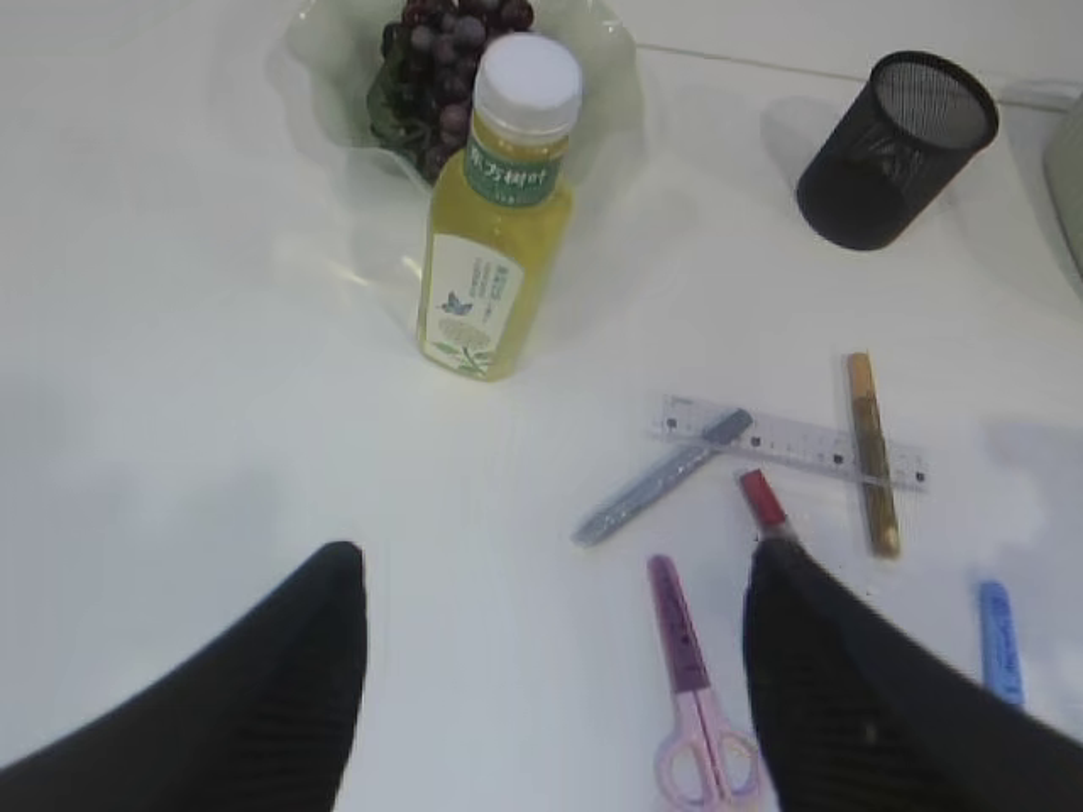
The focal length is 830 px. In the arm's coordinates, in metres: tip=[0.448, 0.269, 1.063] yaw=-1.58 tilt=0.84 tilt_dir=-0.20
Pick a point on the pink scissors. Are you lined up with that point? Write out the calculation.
Pink scissors: at (696, 694)
Spot straight below the gripper: (409, 725)
Gap right in the image ~ 0.139 m
Gap up in the image ~ 0.017 m
Image right, in the arm's axes = (cos(yaw), sin(yaw)) = (cos(-1.58), sin(-1.58)) = (-0.009, -1.000)
Image up, in the arm's axes = (-sin(yaw), cos(yaw)) = (1.000, -0.009)
Move = gap right * image right + gap up * image up = 0.139 * (-0.009, -1.000) + 0.017 * (1.000, -0.009) = (0.016, -0.139) m
Goal = tip + move = (0.448, 0.269) + (0.016, -0.139) = (0.464, 0.130) m
Distance to move = sqrt(0.016**2 + (-0.139)**2) = 0.140 m
Lined up (within 0.02 m)? 0.140 >= 0.02, so no
